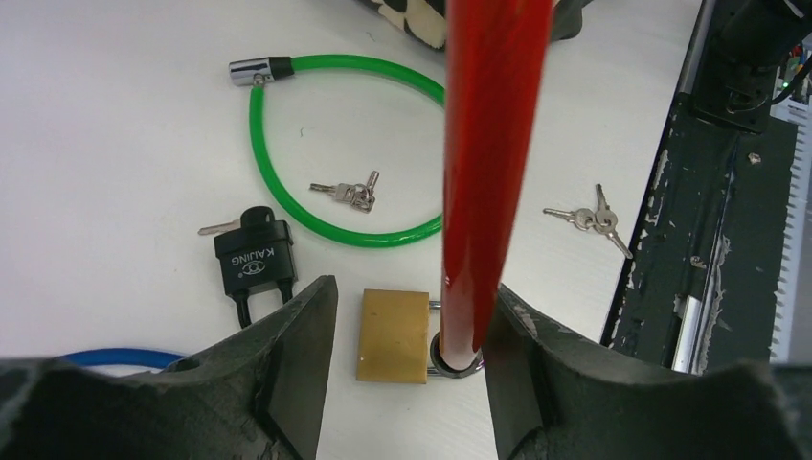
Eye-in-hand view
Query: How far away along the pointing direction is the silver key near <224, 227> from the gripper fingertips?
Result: 5.6 inches.
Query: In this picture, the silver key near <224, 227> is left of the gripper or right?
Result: Left.
